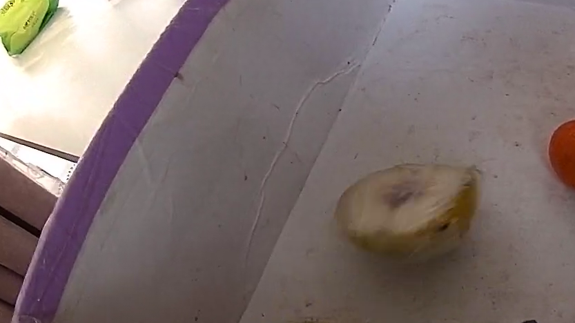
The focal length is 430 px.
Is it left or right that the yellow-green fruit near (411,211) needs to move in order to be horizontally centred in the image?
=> Left
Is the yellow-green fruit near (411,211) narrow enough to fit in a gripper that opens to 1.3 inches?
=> Nope
